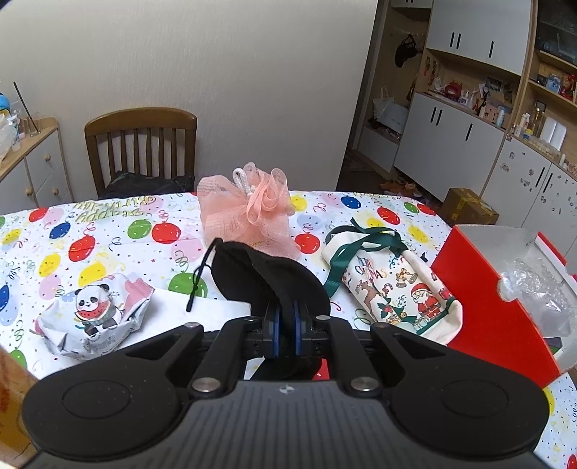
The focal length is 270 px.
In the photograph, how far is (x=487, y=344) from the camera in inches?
8.06

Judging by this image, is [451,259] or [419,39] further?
[419,39]

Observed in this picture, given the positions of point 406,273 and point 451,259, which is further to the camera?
point 406,273

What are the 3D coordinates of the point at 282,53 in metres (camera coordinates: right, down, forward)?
(-0.011, -0.728, 0.873)

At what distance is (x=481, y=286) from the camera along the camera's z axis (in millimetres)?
222

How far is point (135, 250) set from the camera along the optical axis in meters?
0.306

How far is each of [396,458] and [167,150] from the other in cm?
107.1

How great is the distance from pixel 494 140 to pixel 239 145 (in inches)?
69.41

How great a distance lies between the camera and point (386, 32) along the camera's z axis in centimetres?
210.4

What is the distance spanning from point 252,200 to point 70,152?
99.2 cm

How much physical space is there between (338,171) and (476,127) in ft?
4.239

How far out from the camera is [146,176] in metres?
0.926

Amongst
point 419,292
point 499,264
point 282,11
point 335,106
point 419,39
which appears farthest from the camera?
point 419,39

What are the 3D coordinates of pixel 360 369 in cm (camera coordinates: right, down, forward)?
(2.0, 3.5, 6.5)

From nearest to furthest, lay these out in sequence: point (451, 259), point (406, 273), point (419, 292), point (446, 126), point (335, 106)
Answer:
point (451, 259) → point (419, 292) → point (406, 273) → point (335, 106) → point (446, 126)

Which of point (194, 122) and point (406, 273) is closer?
point (406, 273)

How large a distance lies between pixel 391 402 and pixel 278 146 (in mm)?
1178

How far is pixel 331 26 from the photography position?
841 millimetres

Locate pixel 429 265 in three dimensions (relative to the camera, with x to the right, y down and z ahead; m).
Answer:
(0.223, 0.038, 0.376)

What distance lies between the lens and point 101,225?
0.330m

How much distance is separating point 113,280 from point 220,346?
22.3 centimetres

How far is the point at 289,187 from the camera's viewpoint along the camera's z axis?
1299 millimetres

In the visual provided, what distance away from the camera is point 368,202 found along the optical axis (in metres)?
0.496
